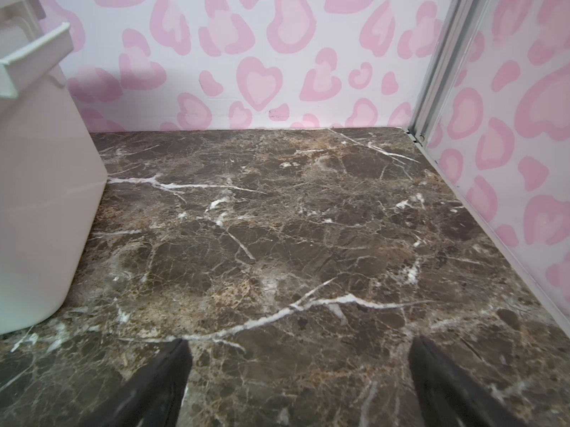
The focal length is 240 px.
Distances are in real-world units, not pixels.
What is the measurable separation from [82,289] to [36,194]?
7.9 cm

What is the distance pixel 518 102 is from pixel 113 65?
0.555 meters

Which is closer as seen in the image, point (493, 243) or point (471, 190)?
point (493, 243)

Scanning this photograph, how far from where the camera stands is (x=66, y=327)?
19.0 cm

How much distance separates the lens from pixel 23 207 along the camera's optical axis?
0.169 meters

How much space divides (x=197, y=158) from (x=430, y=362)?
338mm

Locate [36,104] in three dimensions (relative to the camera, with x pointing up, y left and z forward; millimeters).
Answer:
(79, 189, 195)

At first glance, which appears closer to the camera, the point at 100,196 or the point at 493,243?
the point at 493,243

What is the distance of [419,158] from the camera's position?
342 millimetres

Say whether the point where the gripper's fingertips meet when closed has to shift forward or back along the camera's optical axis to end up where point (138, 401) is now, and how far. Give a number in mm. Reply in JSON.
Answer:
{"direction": "back", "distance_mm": 26}

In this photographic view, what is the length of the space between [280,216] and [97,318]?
17.4cm

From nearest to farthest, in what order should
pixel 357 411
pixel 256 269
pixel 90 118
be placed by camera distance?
pixel 357 411, pixel 256 269, pixel 90 118

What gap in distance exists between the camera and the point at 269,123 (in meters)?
0.436

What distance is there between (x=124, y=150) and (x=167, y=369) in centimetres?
35.9

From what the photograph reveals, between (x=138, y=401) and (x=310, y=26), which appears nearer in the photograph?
(x=138, y=401)

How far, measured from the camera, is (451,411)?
6.7 centimetres

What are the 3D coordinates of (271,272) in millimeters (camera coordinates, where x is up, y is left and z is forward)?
(-51, 11, 219)

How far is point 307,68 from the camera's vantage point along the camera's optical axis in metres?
0.382

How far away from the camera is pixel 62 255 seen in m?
0.200

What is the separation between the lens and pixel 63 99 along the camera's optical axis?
23.1cm

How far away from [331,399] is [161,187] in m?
0.273

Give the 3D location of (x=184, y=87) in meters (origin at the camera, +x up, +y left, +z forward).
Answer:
(0.188, 0.160, 0.392)

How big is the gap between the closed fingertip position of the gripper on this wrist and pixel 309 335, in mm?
96

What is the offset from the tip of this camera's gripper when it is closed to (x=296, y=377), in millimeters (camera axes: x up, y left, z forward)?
(-55, -4, 70)

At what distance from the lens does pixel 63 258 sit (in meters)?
0.201

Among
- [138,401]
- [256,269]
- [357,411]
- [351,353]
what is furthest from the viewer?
[256,269]

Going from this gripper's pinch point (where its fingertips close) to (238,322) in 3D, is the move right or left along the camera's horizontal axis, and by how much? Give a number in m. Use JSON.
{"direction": "left", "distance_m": 0.040}
